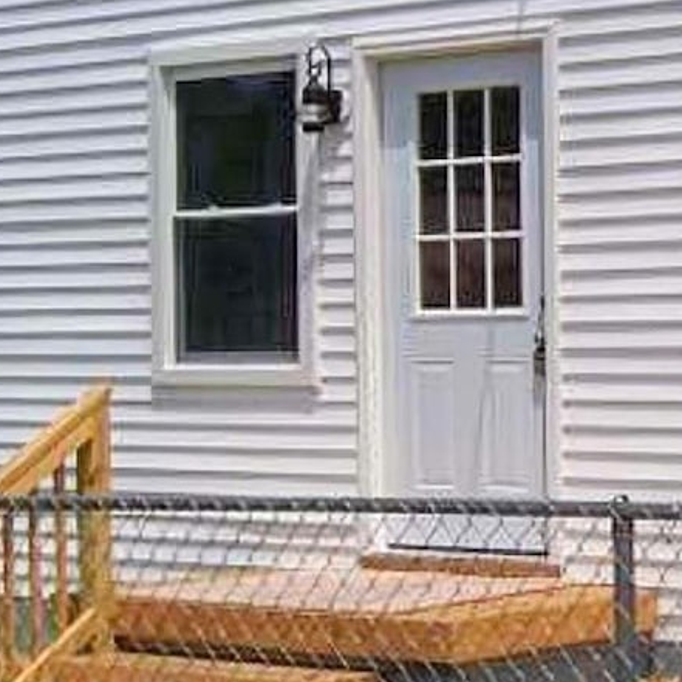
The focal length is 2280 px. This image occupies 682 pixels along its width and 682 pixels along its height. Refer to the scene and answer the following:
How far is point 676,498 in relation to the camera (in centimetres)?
923

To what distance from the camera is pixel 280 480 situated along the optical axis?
415 inches

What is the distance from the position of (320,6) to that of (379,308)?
4.68ft

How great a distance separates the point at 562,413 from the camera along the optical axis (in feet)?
31.2

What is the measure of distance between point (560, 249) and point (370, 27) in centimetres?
146

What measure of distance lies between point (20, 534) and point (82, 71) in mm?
2310

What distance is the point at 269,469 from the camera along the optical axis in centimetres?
1060

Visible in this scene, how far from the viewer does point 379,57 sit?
10.2m

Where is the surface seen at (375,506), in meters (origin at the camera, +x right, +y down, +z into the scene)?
(0.09, 0.42, 5.76)

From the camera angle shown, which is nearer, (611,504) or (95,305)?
(611,504)

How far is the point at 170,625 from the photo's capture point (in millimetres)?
9106

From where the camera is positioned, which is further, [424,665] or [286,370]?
[286,370]

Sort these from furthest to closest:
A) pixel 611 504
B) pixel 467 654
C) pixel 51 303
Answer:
pixel 51 303, pixel 467 654, pixel 611 504

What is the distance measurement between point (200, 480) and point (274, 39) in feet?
6.94

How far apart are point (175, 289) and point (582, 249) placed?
236cm

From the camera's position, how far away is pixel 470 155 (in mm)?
9943

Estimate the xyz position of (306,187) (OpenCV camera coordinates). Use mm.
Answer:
(-155, -696, 10385)

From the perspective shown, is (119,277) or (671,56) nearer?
(671,56)

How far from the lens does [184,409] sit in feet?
35.9

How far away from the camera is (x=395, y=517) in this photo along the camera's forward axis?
10041 millimetres

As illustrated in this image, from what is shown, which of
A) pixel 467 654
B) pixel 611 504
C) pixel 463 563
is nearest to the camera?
pixel 611 504

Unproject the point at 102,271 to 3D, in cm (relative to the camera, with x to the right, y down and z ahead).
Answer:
(-117, -34, 1127)

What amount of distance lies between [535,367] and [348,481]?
1107 millimetres
